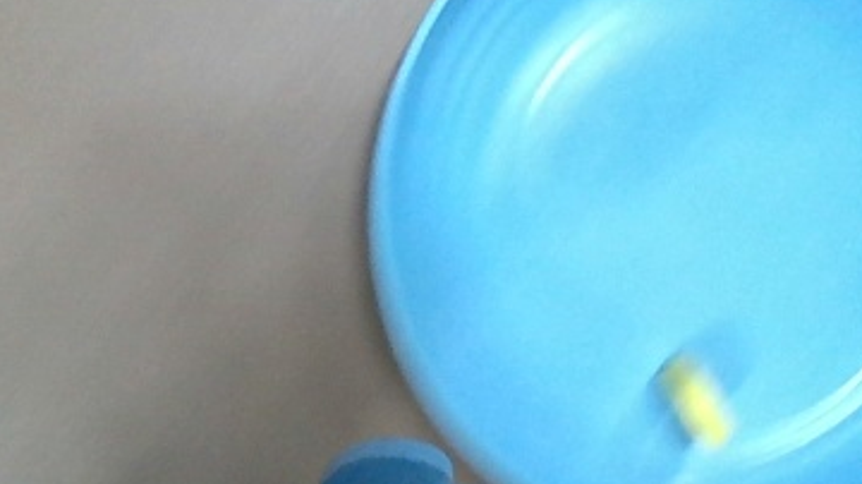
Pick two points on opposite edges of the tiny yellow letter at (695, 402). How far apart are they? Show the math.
Physical size: about 2.9 cm
Edge pixels: (670, 358), (720, 446)
Apparent size = sqrt((720 - 670)^2 + (446 - 358)^2) = 101 px
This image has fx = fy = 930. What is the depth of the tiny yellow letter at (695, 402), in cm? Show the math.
Depth = focal length * physical size / apparent size = 930 * 2.9 / 101 = 26.7 cm
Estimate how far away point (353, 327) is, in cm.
26.9
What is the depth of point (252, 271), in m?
0.264
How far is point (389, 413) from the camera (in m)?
0.273
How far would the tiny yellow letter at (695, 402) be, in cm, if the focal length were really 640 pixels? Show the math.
Depth = focal length * physical size / apparent size = 640 * 2.9 / 101 = 18.4 cm
